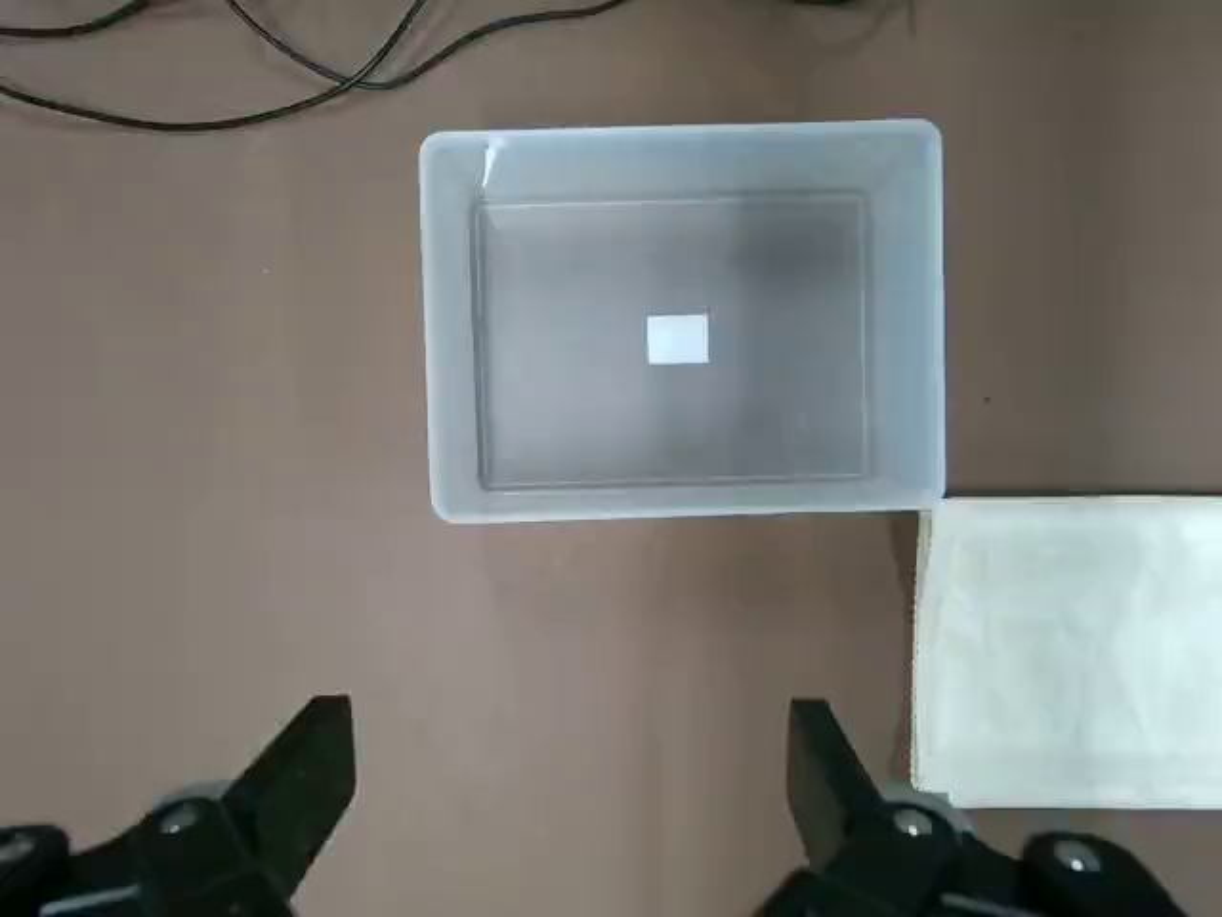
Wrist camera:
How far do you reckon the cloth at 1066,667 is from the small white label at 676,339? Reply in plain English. 390 mm
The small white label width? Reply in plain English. About 45 mm.
